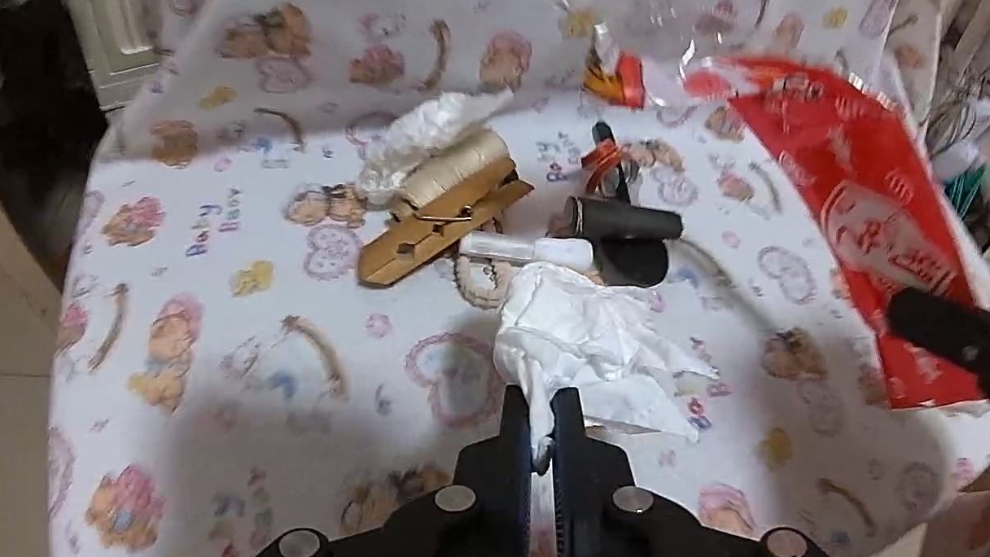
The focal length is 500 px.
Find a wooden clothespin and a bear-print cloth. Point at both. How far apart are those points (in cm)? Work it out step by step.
Wooden clothespin: pixel (440, 230), depth ≈ 18.2 cm
Bear-print cloth: pixel (228, 315), depth ≈ 16.3 cm
Difference in the image plane ≈ 8.7 cm
Depth difference = 18.2 − 16.3 = 1.9 cm
Straight-line distance = √(difference in the image plane² + depth difference²) = √(8.7² + 1.9²) = 8.9 cm
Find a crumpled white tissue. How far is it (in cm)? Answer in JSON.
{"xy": [594, 335], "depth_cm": 12.6}
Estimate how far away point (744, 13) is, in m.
0.221
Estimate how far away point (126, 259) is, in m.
0.165
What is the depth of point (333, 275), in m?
0.183
